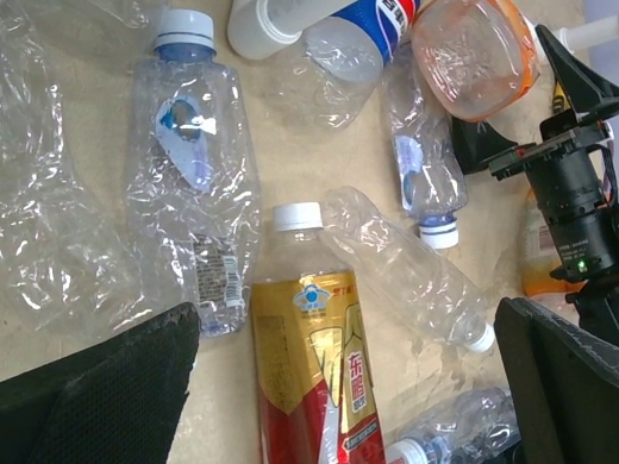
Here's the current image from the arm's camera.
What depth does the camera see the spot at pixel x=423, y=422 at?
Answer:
398 millimeters
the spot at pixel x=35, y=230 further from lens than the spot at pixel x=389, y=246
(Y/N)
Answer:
N
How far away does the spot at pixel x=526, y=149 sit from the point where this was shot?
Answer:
413 millimeters
